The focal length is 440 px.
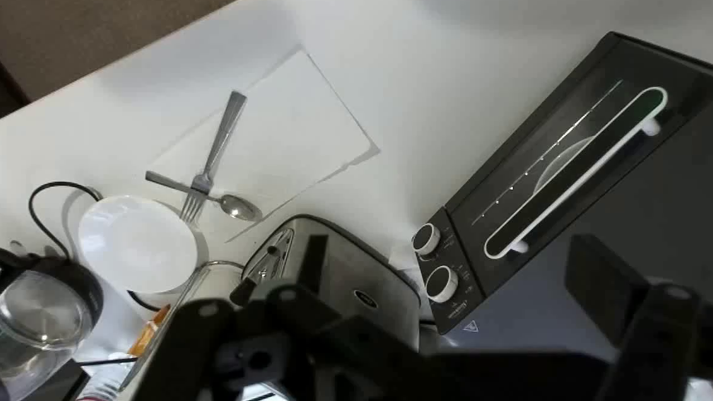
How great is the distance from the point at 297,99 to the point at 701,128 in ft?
1.413

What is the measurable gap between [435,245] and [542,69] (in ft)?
0.855

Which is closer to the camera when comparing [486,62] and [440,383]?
[440,383]

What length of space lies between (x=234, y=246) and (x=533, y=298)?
1.457 feet

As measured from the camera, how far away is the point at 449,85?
0.561 meters

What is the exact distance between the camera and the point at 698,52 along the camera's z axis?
20.76 inches

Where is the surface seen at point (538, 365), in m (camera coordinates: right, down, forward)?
(0.038, 0.035, 0.092)

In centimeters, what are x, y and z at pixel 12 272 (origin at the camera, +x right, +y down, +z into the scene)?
(-49.4, 10.4, 64.9)

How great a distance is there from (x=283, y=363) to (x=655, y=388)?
0.270 ft

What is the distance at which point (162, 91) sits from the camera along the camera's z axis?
0.584m

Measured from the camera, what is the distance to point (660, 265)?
0.436m

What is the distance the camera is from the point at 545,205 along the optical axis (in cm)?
41.3

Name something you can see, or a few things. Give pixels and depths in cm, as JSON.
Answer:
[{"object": "door", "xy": [523, 174], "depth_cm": 53.3}, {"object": "long white-edged handle", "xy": [581, 173], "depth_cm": 39.2}]

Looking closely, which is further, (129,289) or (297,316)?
(129,289)

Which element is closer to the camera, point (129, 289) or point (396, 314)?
point (396, 314)

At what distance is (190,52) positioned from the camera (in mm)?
560

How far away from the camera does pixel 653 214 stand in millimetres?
409

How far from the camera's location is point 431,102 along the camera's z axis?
57.1 cm
